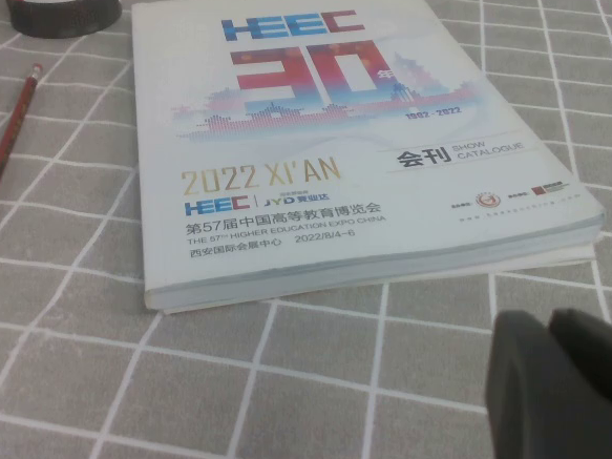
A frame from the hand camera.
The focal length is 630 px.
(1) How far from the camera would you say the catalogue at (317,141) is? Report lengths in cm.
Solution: 34.6
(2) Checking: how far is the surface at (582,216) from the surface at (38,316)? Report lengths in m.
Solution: 0.248
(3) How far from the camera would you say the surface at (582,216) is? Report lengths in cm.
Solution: 29.7
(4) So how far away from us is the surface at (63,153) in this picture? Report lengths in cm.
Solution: 36.2
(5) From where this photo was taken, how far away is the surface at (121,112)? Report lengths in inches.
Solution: 15.6
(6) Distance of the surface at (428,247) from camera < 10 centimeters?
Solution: no
